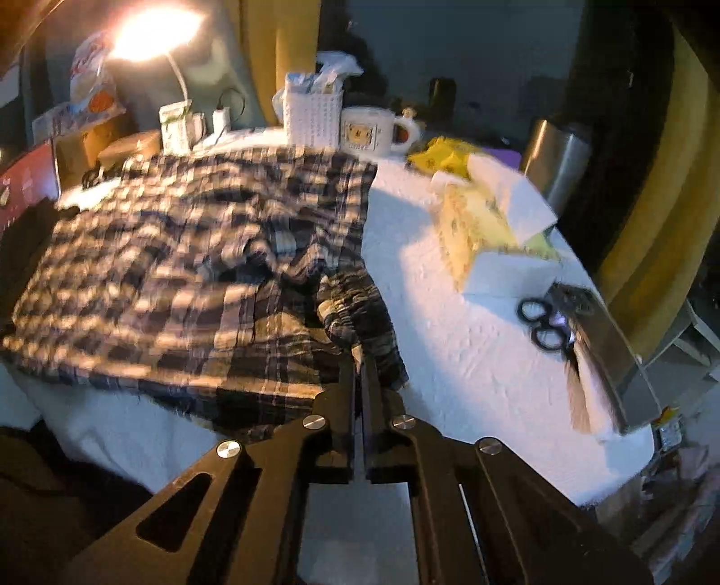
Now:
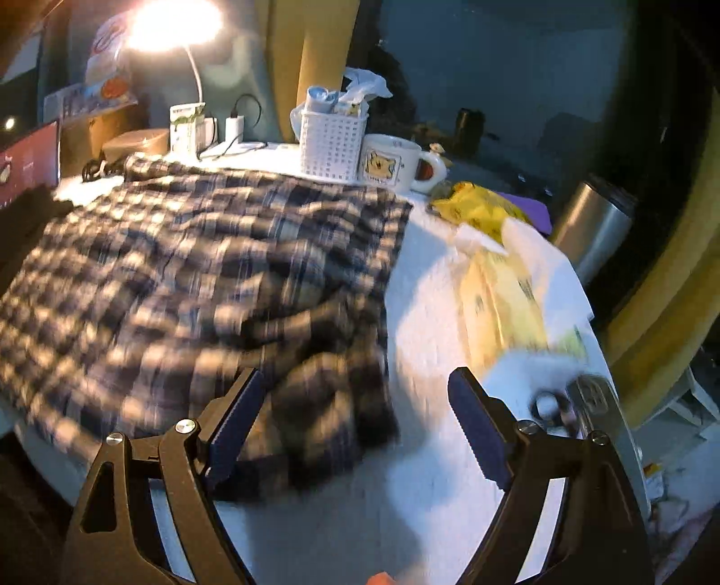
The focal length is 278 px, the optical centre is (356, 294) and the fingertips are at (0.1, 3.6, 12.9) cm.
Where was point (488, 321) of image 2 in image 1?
[461, 236]
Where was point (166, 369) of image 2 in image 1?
[198, 307]
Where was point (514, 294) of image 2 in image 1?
[481, 211]
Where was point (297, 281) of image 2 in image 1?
[287, 226]
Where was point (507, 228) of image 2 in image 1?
[471, 162]
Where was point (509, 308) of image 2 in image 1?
[477, 221]
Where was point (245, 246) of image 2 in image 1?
[245, 205]
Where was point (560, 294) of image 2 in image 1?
[522, 204]
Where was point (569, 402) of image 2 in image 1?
[553, 307]
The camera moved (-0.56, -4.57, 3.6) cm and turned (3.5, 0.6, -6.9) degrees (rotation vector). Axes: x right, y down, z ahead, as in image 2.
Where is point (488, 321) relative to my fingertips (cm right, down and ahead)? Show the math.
In image 1: (461, 236)
Lens distortion: too large to triangulate
Estimated depth ≈ 19.0 cm
Right of the camera ≈ 9.8 cm
Down from the camera ≈ 2.0 cm
Offset = (right, down, depth) − fingertips = (9.8, 2.0, 19.0) − (0.1, 3.6, 12.9) = (9.7, -1.6, 6.1) cm
Between the fingers? no
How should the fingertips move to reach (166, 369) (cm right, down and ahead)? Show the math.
In image 1: (198, 307)
Lens distortion: too large to triangulate
Estimated depth ≈ 13.6 cm
Right of the camera ≈ -11.6 cm
Down from the camera ≈ 4.6 cm
Offset = (right, down, depth) − fingertips = (-11.6, 4.6, 13.6) − (0.1, 3.6, 12.9) = (-11.7, 1.0, 0.7) cm
Between the fingers? no
